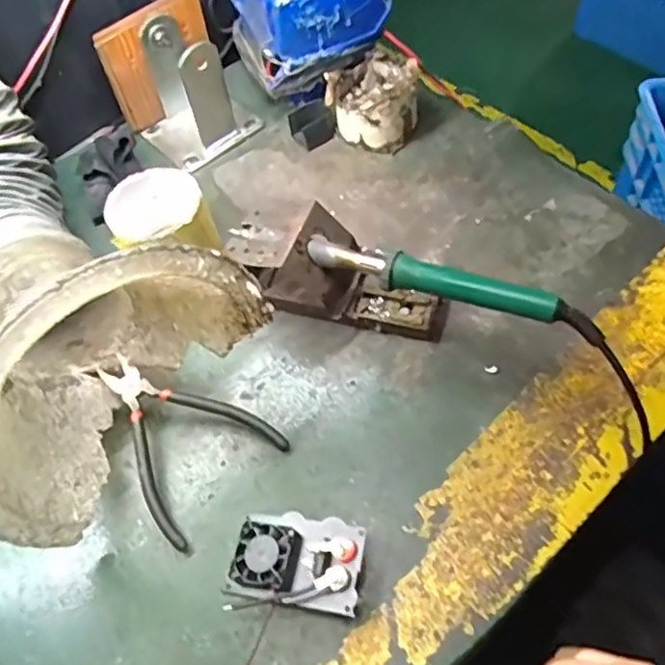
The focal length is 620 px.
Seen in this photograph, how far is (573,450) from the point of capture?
455mm

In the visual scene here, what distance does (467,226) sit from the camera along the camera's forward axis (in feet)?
1.88

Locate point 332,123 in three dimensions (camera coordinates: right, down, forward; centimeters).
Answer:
(0.0, -21.6, 64.5)

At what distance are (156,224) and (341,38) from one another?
27.8 cm

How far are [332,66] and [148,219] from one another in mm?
265

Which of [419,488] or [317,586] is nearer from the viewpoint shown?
[317,586]

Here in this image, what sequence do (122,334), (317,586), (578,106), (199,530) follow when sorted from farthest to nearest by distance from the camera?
(578,106) > (122,334) > (199,530) > (317,586)

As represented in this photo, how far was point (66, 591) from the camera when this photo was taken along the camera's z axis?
428 mm

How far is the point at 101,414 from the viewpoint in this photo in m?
0.47

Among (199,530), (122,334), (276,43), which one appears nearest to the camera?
(199,530)

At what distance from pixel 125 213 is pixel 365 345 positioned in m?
0.23

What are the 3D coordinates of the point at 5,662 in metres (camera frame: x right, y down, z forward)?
(-0.211, 0.213, 0.401)

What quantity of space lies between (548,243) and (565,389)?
146 mm

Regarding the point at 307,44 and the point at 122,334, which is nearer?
the point at 122,334

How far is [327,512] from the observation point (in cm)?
44.6

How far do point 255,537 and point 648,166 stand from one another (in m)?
0.72

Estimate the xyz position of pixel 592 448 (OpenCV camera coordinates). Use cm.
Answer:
(18.9, 8.5, 45.4)

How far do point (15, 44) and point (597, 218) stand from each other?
55.3cm

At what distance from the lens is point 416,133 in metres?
0.65

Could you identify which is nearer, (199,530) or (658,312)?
(199,530)

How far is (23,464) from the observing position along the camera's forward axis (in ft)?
1.33

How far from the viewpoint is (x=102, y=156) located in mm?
606

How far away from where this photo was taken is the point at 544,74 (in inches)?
73.04
